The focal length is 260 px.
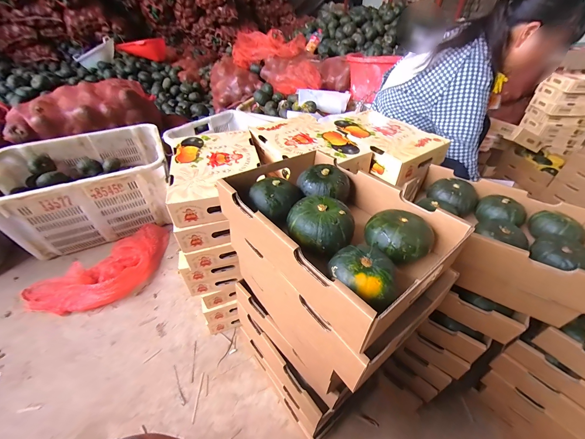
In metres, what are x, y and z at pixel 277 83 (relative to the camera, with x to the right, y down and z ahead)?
(-0.101, -0.926, 1.753)

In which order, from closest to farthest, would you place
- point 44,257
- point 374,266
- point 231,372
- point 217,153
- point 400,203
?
point 374,266 < point 400,203 < point 217,153 < point 231,372 < point 44,257

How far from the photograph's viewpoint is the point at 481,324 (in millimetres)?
481

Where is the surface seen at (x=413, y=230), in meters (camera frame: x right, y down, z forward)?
(0.157, 0.014, 0.335)

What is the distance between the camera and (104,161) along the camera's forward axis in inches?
47.50

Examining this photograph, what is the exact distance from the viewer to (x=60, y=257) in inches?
40.00

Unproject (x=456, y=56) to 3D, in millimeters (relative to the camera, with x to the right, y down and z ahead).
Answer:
(528, -526, 830)

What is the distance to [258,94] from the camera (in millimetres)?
1546

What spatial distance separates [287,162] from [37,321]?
3.317 feet

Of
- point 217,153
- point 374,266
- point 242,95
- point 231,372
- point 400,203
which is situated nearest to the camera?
point 374,266

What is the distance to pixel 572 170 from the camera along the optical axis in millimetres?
1107

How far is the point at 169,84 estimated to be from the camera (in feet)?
7.14

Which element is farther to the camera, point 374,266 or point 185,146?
point 185,146

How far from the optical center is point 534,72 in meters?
1.56

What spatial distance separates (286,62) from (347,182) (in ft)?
5.53

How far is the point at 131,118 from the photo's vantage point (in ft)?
4.57

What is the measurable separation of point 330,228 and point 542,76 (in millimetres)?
2055

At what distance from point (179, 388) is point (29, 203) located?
2.491 ft

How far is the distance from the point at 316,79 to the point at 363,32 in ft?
2.60

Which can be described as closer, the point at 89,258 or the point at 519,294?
the point at 519,294

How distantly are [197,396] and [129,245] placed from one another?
65.3 centimetres

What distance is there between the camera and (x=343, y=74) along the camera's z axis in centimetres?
161.0

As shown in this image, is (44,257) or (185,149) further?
(44,257)
